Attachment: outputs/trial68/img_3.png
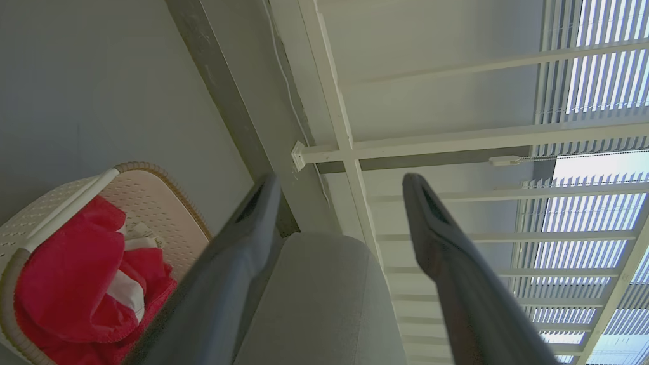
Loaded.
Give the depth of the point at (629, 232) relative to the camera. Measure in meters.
0.925 metres
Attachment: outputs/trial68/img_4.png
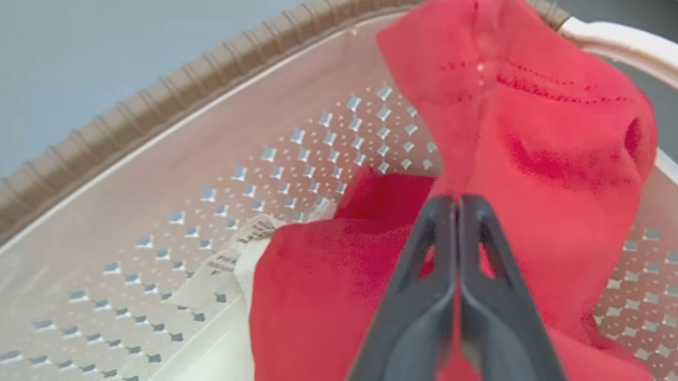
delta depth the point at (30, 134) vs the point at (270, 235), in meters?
0.065 metres
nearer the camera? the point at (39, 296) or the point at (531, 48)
the point at (531, 48)
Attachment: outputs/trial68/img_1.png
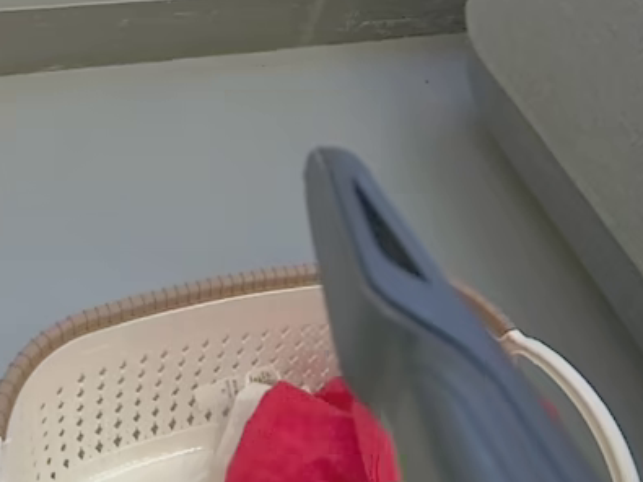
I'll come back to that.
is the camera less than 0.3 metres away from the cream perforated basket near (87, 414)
no
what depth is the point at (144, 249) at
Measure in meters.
0.596 metres
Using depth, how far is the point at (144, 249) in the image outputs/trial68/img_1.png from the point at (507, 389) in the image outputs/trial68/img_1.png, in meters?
0.537 metres
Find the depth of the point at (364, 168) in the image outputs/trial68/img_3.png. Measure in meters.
1.150 metres
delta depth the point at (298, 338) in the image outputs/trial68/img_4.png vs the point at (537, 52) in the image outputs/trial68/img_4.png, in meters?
0.061 metres
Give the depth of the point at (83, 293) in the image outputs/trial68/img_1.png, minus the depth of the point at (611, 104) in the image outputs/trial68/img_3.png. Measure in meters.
-0.197 metres
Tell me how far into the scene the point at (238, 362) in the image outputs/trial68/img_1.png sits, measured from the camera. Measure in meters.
0.489 metres
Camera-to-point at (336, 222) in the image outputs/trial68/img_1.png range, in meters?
0.098 metres
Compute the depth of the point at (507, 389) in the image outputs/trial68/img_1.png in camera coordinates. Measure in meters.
0.080 metres
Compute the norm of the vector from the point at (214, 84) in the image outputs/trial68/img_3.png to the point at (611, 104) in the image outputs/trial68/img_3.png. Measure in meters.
0.997 metres
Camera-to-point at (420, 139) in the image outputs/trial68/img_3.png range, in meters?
0.832 metres
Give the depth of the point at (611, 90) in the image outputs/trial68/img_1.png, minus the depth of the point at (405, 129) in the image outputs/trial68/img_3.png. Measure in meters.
-0.508 metres
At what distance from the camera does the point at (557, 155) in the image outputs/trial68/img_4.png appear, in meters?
0.128 metres
